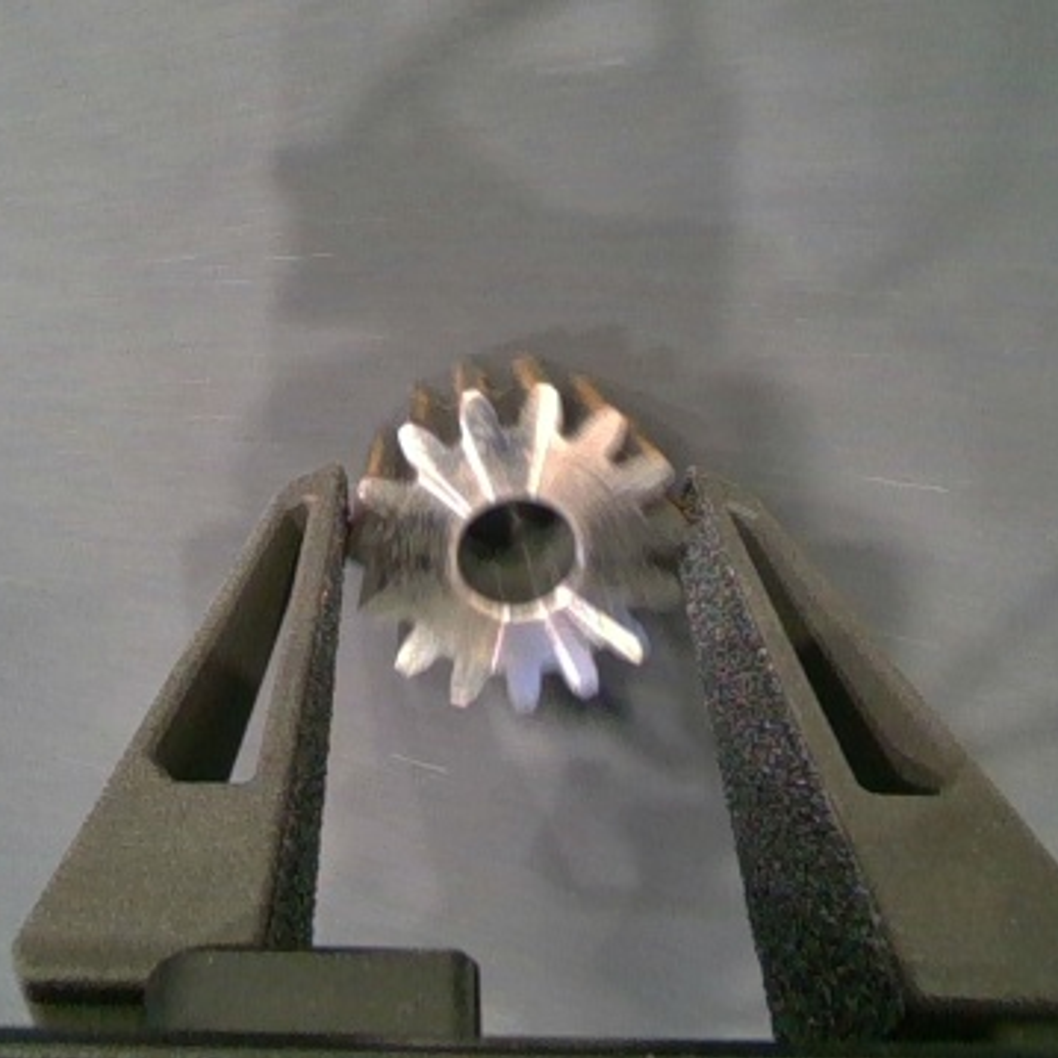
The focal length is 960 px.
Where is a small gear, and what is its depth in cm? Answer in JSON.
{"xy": [511, 540], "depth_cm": 12.7}
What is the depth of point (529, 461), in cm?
12.1
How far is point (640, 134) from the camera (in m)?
0.128
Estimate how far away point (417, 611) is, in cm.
12.6
